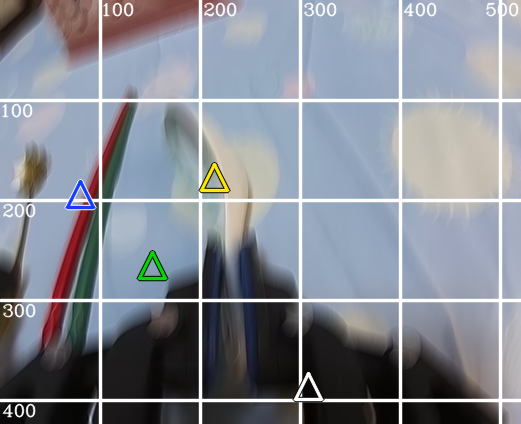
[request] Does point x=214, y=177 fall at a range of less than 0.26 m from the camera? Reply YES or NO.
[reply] YES.
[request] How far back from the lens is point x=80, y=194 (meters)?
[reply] About 0.169 m.
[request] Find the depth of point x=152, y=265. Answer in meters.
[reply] About 0.139 m.
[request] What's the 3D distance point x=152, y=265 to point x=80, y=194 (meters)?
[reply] About 0.067 m.
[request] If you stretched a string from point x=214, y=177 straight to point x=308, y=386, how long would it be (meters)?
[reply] About 0.105 m.
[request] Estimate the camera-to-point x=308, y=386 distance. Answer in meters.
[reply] About 0.070 m.
